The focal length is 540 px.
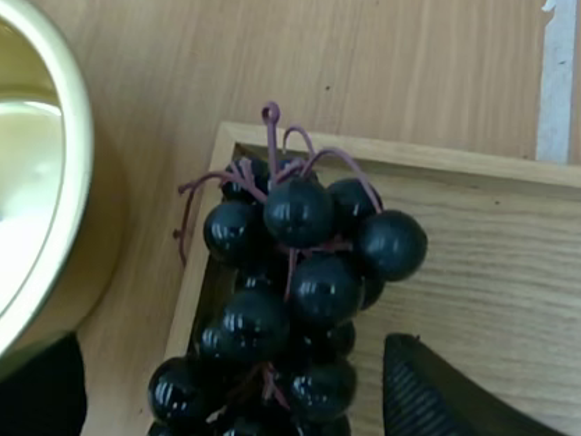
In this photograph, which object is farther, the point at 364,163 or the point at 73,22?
the point at 73,22

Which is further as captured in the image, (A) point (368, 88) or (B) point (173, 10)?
(B) point (173, 10)

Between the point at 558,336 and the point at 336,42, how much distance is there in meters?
0.150

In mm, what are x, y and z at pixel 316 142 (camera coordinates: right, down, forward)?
(10, -29, 206)

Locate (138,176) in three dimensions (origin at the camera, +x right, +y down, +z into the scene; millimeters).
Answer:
(-68, -19, 244)

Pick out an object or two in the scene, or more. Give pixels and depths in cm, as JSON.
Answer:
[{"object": "grapes", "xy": [290, 316], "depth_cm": 15.3}, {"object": "tray", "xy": [569, 290], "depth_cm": 19.2}]

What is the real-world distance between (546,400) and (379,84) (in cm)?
13.9

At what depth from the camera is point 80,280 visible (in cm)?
20.2

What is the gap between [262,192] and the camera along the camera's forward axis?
17.9 centimetres

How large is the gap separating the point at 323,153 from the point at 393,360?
4.29 inches

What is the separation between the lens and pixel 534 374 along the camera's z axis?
0.189 meters

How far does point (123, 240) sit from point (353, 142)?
0.355ft

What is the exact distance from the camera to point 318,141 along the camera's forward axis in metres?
0.207

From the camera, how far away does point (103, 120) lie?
0.835ft

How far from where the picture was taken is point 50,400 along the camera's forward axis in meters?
0.103

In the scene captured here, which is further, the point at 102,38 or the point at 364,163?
the point at 102,38

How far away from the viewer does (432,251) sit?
20.4cm

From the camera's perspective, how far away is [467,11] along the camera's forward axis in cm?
23.3
